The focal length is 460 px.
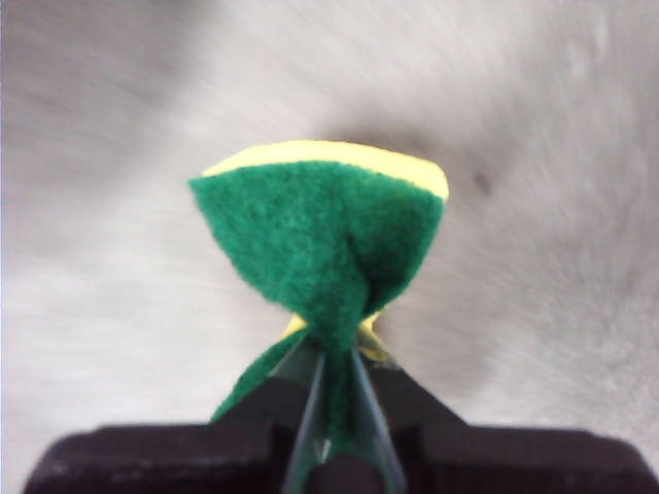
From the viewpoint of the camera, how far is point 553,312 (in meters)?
0.16

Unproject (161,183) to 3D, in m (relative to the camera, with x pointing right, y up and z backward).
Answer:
(-0.068, 0.024, -0.179)

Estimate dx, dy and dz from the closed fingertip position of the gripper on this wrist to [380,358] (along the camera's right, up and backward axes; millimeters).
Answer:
(9, 4, 18)

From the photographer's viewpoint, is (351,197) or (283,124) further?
(283,124)

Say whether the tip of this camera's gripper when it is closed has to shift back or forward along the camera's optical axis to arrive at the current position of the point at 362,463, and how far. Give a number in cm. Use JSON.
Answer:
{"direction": "back", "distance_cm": 5.8}

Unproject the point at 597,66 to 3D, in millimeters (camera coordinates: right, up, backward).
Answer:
(84, 58, -151)

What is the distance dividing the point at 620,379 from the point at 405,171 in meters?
0.10

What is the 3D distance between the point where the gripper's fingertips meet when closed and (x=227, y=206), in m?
0.05

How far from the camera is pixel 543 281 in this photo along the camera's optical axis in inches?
6.31

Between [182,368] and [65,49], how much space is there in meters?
0.13

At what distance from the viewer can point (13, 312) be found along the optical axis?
0.20 meters

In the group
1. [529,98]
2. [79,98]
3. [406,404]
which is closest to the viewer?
[406,404]

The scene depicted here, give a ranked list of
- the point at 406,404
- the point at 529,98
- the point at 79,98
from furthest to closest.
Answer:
the point at 79,98
the point at 529,98
the point at 406,404

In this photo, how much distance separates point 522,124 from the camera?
6.15 inches

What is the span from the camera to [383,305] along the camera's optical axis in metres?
0.13

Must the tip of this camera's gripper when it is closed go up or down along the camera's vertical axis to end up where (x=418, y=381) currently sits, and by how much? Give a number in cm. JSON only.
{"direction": "down", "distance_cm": 2.0}

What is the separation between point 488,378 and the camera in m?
0.17

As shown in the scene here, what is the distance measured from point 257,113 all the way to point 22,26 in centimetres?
10.0

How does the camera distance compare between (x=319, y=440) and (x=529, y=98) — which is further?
(x=529, y=98)

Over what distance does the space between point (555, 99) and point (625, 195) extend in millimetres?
39

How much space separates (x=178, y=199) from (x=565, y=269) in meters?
0.14

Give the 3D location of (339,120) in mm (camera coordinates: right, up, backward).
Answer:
(1, 45, -166)

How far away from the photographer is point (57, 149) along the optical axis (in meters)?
0.18

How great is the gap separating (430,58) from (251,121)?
6.7 centimetres

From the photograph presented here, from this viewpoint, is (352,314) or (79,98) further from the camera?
(79,98)

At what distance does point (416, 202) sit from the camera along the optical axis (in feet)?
0.43

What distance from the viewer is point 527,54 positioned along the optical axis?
15.4cm
